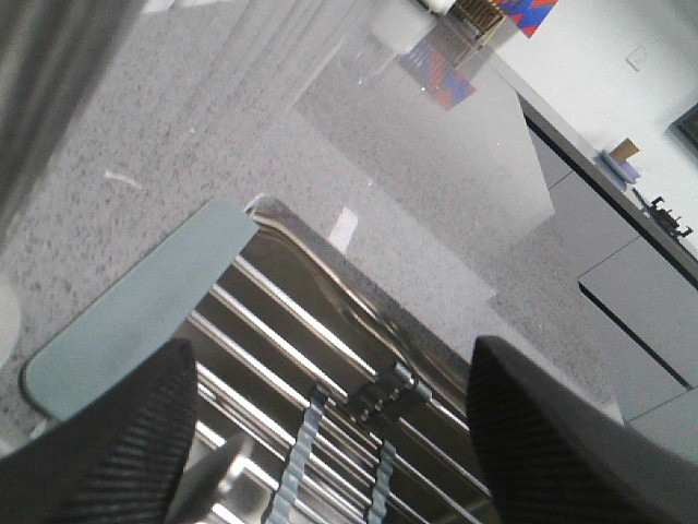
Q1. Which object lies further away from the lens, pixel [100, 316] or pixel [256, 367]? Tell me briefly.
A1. Pixel [256, 367].

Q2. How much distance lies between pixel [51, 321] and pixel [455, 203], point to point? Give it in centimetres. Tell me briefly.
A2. 54.2cm or so.

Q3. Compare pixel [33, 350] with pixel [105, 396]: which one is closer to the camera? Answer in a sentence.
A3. The closer one is pixel [105, 396].

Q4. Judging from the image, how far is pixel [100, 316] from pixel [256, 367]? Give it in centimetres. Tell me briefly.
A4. Estimated: 13.5cm.

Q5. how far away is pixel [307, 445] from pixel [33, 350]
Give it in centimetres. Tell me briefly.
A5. roughly 19.6cm

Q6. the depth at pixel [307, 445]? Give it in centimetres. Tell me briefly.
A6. Roughly 36.5cm.

